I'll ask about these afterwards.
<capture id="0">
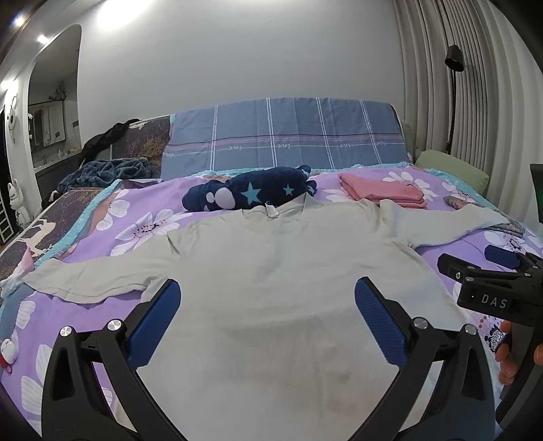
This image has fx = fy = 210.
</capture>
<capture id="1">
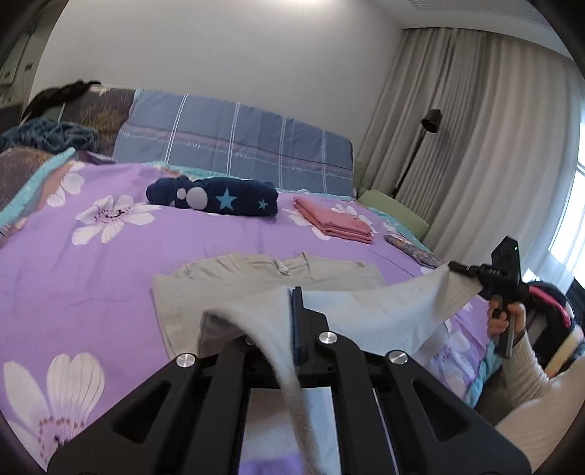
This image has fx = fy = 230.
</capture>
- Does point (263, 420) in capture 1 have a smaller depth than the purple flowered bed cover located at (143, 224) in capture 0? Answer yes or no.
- yes
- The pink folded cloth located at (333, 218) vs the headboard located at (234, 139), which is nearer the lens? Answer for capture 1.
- the pink folded cloth
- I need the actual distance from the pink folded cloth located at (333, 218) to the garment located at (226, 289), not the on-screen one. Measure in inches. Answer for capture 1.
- 17.4 inches
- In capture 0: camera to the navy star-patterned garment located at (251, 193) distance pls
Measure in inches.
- 20.2 inches
